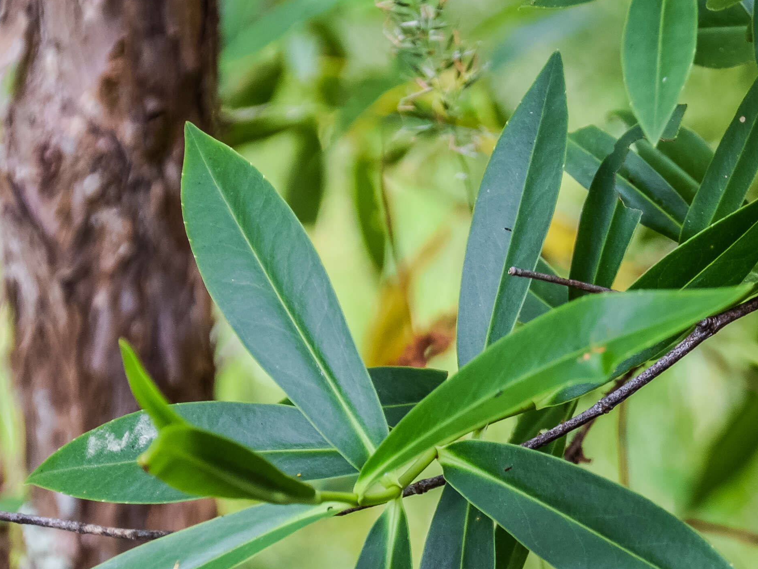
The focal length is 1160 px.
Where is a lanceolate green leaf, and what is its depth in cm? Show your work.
Position in the image: (538, 370)
Edge pixels: (355, 486), (738, 289)
Apparent span = sqrt((738 - 355)**2 + (486 - 289)**2) = 431 px
Physical span ~ 7.5 cm
Distance = focal length * physical span / apparent span = 1160 * 7.5 / 431 = 20.2 cm
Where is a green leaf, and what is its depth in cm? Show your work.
Position in the image: (233, 421)
Edge pixels: (26, 482), (439, 384)
Apparent span = sqrt((439 - 26)**2 + (482 - 384)**2) = 424 px
Physical span ~ 9.2 cm
Distance = focal length * physical span / apparent span = 1160 * 9.2 / 424 = 25.2 cm
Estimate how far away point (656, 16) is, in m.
0.247
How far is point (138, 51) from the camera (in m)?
0.383
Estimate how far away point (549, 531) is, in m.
0.230
